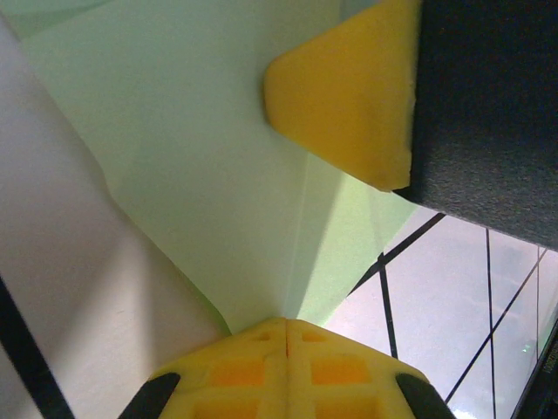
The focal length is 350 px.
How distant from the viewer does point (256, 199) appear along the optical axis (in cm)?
8.6

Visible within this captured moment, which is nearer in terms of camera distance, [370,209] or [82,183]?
[82,183]

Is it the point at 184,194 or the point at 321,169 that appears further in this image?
the point at 321,169

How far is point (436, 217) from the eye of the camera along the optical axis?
0.150m

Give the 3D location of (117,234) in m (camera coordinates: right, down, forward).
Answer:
(-0.031, 0.004, 0.066)

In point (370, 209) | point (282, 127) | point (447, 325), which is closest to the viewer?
point (282, 127)

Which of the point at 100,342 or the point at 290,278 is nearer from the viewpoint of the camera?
the point at 100,342

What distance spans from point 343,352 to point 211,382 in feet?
0.091

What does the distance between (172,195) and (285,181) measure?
32mm

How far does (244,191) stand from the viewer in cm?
8.4

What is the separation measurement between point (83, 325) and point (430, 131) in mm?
71

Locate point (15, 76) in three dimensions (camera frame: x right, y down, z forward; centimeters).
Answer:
(-4.1, -2.1, 5.3)

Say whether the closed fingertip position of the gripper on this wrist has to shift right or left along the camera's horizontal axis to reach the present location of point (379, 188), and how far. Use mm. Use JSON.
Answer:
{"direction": "right", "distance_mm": 18}

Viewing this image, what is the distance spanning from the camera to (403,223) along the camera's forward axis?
13.2cm

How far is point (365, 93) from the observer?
60mm

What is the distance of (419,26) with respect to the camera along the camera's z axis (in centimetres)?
5.2

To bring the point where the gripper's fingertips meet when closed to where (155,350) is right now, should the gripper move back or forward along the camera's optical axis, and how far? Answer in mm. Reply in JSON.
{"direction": "back", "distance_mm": 21}

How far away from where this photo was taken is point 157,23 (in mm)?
67

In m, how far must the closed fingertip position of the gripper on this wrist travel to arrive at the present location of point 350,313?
0.032

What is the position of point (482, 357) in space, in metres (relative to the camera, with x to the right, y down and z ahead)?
(0.124, 0.088, 0.206)

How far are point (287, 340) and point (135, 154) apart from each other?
0.051 metres

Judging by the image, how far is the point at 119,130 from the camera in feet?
0.210

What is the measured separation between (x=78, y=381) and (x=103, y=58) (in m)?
0.059

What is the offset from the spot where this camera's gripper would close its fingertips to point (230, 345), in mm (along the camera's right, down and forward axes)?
(-12, -5, -18)

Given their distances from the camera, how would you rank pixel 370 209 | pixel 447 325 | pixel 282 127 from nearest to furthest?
pixel 282 127, pixel 370 209, pixel 447 325

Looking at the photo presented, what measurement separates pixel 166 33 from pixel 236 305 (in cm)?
6.2

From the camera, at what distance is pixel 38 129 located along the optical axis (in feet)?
0.184
